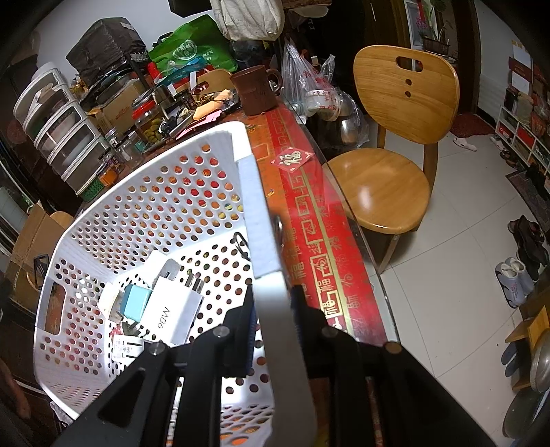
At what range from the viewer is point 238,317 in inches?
3.44

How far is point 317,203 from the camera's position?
0.825 feet

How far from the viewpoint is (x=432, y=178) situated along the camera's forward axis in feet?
2.212

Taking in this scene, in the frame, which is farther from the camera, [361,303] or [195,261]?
[195,261]

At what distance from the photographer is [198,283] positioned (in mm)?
211

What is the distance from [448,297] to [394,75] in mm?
972

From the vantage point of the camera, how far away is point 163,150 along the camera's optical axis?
0.554 metres

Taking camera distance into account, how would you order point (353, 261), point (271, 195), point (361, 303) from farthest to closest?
point (271, 195)
point (353, 261)
point (361, 303)

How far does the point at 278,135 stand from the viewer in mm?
373

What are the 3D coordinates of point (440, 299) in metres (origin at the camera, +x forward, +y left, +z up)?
(0.711, -0.778, -0.293)

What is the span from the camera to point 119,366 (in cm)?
18.4

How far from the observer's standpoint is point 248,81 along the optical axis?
1.315 feet

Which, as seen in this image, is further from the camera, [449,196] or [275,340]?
[449,196]

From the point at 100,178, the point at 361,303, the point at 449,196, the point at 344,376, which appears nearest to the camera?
the point at 344,376

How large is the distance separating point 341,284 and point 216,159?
6.62 inches

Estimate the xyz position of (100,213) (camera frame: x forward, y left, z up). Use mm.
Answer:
(195, 210, 28)

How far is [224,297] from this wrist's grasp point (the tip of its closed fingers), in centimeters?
9.2

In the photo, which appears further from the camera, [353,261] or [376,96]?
[376,96]

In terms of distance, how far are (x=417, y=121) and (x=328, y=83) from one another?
36.3cm

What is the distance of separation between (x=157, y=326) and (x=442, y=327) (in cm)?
103.8

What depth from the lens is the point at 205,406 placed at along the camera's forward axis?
0.042 metres

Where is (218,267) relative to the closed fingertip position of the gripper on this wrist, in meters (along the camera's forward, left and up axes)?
(0.094, 0.060, 0.002)

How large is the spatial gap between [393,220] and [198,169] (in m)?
0.635

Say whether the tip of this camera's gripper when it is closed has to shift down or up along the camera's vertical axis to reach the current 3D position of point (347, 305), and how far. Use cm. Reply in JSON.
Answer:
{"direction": "down", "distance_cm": 2.7}

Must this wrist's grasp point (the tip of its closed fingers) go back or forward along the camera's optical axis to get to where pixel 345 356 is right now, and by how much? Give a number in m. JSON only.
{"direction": "back", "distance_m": 0.068}

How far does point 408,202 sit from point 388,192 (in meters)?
0.084

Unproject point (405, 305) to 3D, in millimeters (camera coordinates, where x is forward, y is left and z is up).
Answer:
(765, -590, -307)
